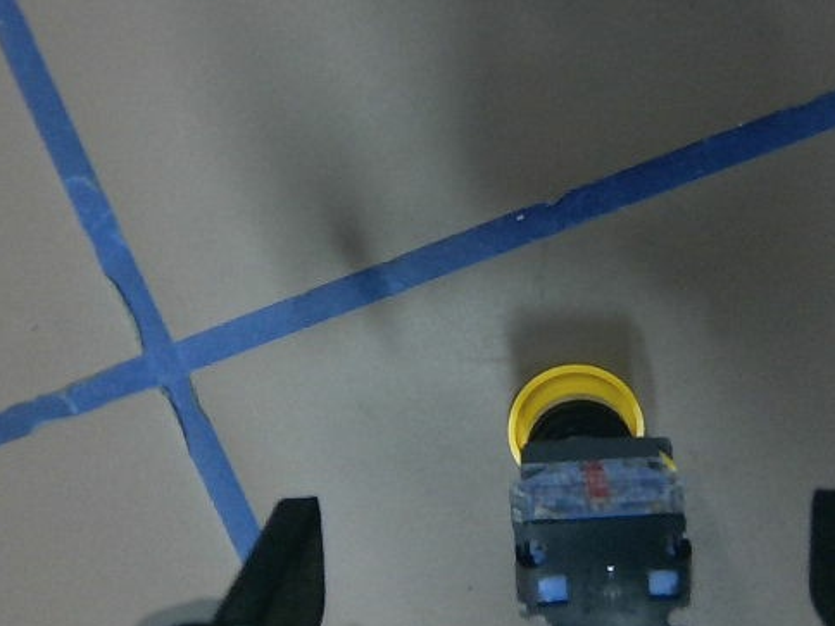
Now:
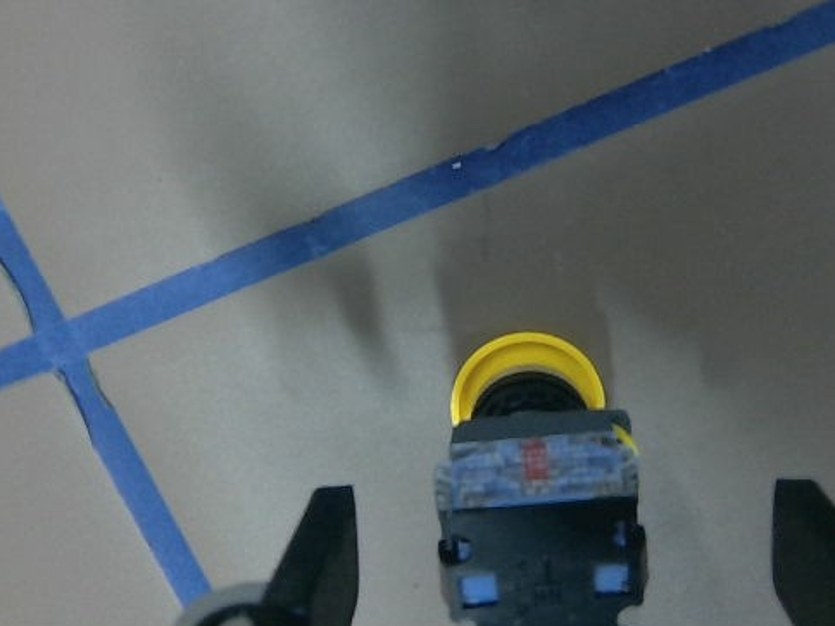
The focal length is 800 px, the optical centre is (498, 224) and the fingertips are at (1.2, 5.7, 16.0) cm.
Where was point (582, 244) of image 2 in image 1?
[627, 288]
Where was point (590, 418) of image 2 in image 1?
[638, 444]
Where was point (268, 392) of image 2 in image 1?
[346, 411]
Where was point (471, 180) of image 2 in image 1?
[532, 230]
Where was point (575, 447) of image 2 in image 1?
[628, 470]
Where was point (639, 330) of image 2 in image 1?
[675, 365]
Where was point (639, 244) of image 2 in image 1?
[677, 289]
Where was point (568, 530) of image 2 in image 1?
[626, 541]
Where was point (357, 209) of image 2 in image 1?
[431, 253]
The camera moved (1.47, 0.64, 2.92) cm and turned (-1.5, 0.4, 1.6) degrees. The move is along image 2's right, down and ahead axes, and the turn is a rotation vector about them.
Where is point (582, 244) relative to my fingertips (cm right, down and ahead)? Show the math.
Same point in image 1: (627, 288)
Lens distortion: small
Without the rotation = (627, 288) rotated by (1.5, -0.4, -1.6) degrees = (623, 263)
Parallax in x = 623 - 582 = 41 px
Pixels from centre = 623 - 498 = 125 px
Depth = (focal length * move right - pixels from centre * move ahead) / parallax = (800 * 1.47 - 125 * 2.92) / 41 = (1176 - 365) / 41 = 811 / 41 = 19.8 cm
Right of the camera = (x - centre x) * depth / focal length = (582 - 498) * 19.8 / 800 = 2.1 cm
Down from the camera = (y - centre y) * depth / focal length = (244 - 224) * 19.8 / 800 = 0.5 cm
Offset = (right, down, depth) - fingertips = (2.1, 0.5, 19.8) - (1.2, 5.7, 16.0) = (0.9, -5.2, 3.8) cm
Is that point where the fingertips would close? no
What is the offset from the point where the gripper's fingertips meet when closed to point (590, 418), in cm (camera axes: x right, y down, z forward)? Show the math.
Same point in image 1: (638, 444)
Lens distortion: small
Without the rotation = (638, 444) rotated by (1.5, -0.4, -1.6) degrees = (637, 418)
Parallax in x = 637 - 590 = 47 px
Pixels from centre = 637 - 498 = 139 px
Depth = (focal length * move right - pixels from centre * move ahead) / parallax = (800 * 1.47 - 139 * 2.92) / 47 = (1176 - 405.88) / 47 = 770.12 / 47 = 16.4 cm
Right of the camera = (x - centre x) * depth / focal length = (590 - 498) * 16.4 / 800 = 1.9 cm
Down from the camera = (y - centre y) * depth / focal length = (418 - 224) * 16.4 / 800 = 4.0 cm
Offset = (right, down, depth) - fingertips = (1.9, 4.0, 16.4) - (1.2, 5.7, 16.0) = (0.7, -1.7, 0.4) cm
Is that point where the fingertips would close? maybe
